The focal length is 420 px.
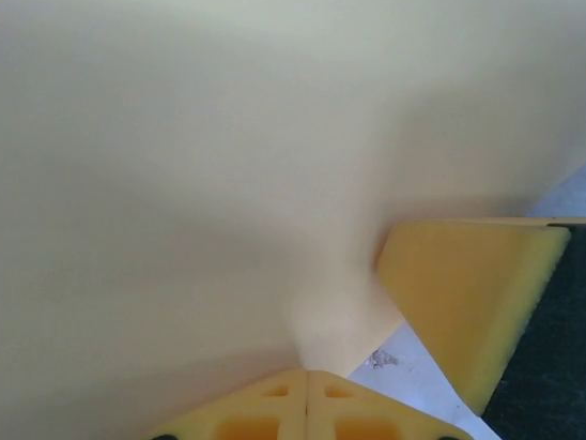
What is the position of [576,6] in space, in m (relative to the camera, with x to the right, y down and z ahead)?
(0.093, -0.070, 0.137)

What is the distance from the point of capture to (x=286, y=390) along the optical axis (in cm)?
8.0

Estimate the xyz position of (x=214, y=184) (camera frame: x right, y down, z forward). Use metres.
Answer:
(-0.014, -0.006, 0.078)

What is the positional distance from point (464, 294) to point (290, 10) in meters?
0.06

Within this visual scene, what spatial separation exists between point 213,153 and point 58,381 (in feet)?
0.15

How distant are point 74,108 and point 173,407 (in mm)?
55

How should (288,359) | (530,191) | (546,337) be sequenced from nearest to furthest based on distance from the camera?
(546,337), (288,359), (530,191)

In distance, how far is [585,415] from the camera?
0.06 meters

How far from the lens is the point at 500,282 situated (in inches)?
2.57

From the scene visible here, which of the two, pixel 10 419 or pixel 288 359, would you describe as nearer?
pixel 10 419

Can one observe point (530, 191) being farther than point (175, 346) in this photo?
Yes

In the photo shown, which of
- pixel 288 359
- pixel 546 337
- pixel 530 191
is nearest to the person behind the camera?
pixel 546 337

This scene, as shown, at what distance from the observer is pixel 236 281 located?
82 millimetres

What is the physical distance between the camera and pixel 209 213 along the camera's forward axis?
0.08m

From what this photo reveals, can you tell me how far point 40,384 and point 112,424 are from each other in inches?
0.57

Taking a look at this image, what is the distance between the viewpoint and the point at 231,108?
7.8cm

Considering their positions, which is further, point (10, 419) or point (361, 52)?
point (361, 52)

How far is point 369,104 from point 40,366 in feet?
0.27

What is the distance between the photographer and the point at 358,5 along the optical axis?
9.1 centimetres

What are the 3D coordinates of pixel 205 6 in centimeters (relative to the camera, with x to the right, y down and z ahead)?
(-1.5, -3.7, 7.4)

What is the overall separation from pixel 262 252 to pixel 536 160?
0.336 ft

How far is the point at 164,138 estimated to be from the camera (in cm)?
7.2

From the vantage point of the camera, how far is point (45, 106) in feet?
0.21
